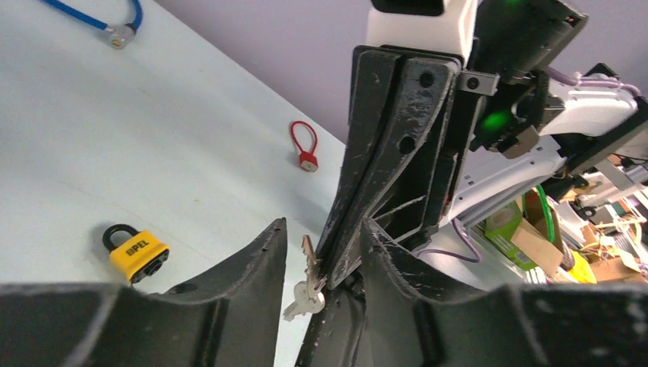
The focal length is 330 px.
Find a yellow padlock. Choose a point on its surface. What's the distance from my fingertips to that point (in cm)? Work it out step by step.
Where the fingertips would meet: at (322, 226), depth ≈ 14.9 cm
Yellow padlock: at (140, 255), depth ≈ 33.6 cm
Ahead = object depth − fingertip depth = 33.6 − 14.9 = 18.7 cm
Right of the fingertips ≈ -18.9 cm
Down from the fingertips ≈ 5.5 cm
Total distance = √(ahead² + right² + down²) = √(18.7² + (-18.9)² + 5.5²) = 27.2 cm
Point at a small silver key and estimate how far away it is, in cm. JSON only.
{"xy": [306, 305], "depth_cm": 16.7}
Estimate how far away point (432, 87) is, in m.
0.16
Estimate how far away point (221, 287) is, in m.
0.07
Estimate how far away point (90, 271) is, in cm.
32.7
